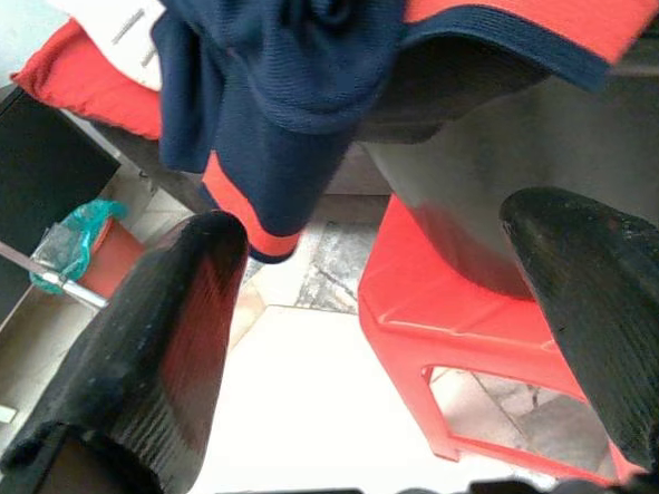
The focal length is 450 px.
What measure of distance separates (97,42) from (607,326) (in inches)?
33.38

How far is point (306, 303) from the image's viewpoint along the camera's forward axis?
1028mm

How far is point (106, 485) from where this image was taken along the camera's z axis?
6.6 centimetres

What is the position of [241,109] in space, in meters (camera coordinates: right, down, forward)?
(-0.027, -0.042, 0.139)

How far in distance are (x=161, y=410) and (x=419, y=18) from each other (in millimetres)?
88

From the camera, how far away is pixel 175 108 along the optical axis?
187mm

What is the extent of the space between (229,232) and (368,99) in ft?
0.135

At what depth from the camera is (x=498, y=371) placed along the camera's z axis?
1.178ft

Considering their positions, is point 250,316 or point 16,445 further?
point 250,316

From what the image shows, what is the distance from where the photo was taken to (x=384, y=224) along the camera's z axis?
46.1cm

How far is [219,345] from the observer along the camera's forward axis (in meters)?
0.077

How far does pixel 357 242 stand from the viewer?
3.486 feet

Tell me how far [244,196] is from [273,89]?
0.063 metres

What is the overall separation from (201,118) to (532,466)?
570mm

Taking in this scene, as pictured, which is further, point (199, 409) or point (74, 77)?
point (74, 77)

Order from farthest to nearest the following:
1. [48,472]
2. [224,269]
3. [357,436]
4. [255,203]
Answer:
[357,436]
[255,203]
[224,269]
[48,472]

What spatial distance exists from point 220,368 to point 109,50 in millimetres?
797

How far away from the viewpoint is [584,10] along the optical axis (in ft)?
0.281

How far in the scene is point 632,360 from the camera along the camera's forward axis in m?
0.064

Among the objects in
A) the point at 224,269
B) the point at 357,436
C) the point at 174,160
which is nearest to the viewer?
the point at 224,269

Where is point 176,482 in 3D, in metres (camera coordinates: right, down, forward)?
(-0.023, 0.036, 0.069)

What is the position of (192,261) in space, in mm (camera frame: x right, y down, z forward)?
(-22, 2, 73)

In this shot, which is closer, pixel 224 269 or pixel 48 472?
pixel 48 472
